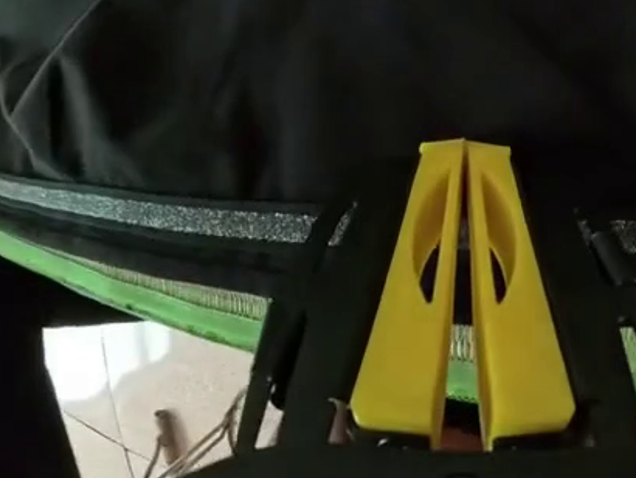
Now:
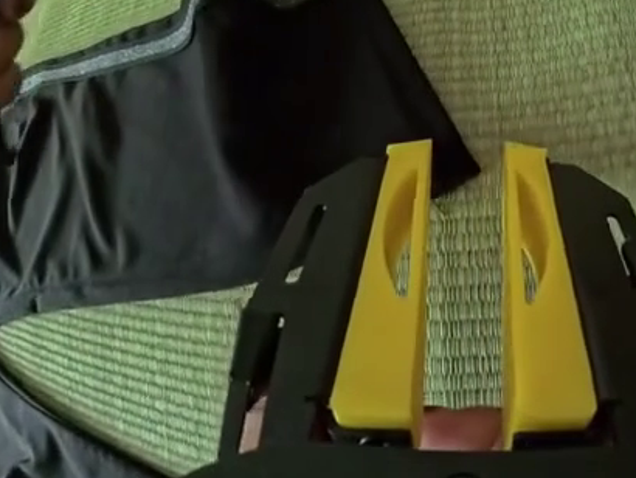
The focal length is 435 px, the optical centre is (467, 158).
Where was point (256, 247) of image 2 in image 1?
out of view
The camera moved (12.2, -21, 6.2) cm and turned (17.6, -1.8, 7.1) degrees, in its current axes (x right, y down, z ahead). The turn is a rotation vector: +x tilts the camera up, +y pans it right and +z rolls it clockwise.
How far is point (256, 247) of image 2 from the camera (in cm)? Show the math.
Match in image 1: out of view, so can't triangulate
Estimated depth ≈ 20.4 cm
